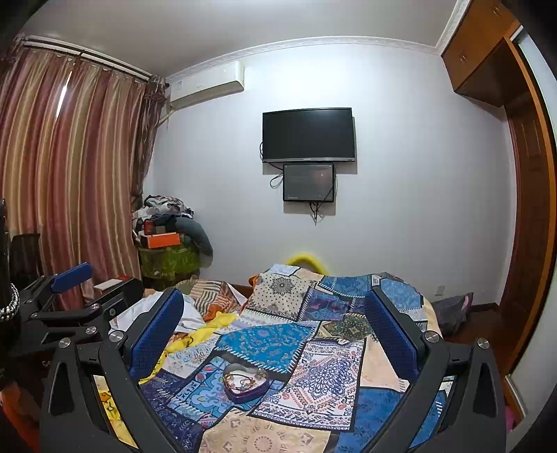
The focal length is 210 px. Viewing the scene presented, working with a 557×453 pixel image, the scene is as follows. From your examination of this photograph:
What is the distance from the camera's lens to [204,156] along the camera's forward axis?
1942 millimetres

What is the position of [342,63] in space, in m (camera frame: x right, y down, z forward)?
(0.639, -1.491, 1.418)

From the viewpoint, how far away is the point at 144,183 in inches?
82.23

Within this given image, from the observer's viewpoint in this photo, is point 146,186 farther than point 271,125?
Yes

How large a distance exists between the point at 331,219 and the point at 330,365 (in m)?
1.363

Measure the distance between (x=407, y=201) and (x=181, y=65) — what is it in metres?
2.701

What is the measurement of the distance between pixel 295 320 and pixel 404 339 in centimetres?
77.7

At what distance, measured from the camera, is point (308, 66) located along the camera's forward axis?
4.974 feet

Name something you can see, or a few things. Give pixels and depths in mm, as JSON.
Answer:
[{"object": "quilt", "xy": [324, 376], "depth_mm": 363}]

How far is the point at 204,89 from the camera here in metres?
1.713

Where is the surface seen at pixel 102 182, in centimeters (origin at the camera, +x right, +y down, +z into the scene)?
(-152.9, -43.9, 147.6)

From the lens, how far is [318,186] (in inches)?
62.05

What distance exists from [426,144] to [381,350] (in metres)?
1.649

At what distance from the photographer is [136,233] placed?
1709 mm

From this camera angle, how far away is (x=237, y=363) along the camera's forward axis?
424mm

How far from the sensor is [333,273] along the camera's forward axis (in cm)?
170.9

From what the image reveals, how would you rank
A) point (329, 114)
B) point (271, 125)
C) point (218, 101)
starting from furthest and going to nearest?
point (218, 101) → point (271, 125) → point (329, 114)

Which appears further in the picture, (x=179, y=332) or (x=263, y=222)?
(x=263, y=222)
